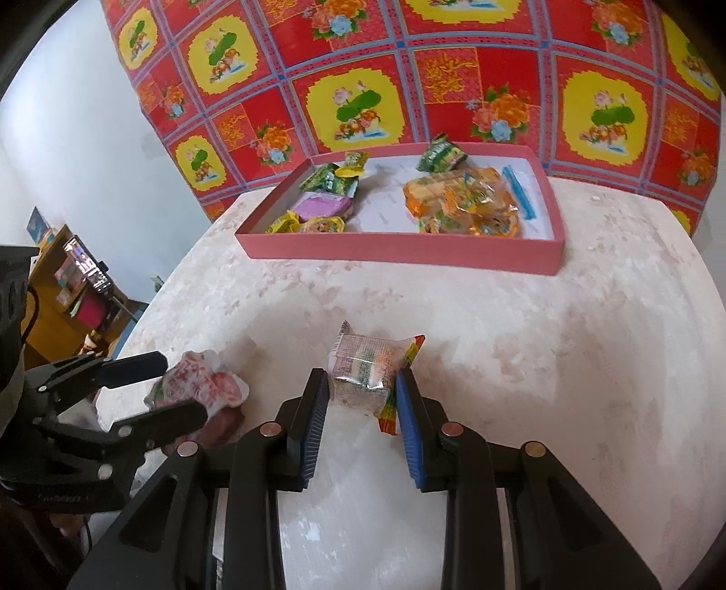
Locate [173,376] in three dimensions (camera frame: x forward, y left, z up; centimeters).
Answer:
(14.0, 11.9, -4.5)

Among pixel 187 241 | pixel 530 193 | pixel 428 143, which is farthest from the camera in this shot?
pixel 187 241

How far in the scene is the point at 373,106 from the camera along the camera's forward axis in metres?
0.260

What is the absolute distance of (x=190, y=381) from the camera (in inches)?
5.53

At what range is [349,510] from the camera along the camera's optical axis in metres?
0.113

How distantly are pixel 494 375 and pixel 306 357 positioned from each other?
0.382ft

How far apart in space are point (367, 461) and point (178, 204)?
25.14 inches

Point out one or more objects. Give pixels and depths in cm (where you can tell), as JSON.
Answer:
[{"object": "shallow pink tray", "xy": [399, 247], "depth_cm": 19.4}, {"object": "purple packet", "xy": [323, 207], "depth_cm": 25.7}, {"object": "blue-striped stick", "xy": [517, 191], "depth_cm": 20.0}, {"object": "wooden shelf", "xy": [55, 289]}]

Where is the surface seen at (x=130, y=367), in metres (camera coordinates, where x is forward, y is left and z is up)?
(0.140, 0.162, -0.044)

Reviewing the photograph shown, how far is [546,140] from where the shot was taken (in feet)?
0.720

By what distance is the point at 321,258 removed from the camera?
0.765 feet

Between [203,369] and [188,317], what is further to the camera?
[188,317]

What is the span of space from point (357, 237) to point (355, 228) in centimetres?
5.8

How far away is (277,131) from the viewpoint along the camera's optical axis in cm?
31.2

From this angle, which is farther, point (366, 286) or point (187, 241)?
point (187, 241)

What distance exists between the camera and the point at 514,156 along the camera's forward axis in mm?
245

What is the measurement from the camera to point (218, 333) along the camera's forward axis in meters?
0.214

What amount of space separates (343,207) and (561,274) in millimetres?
197
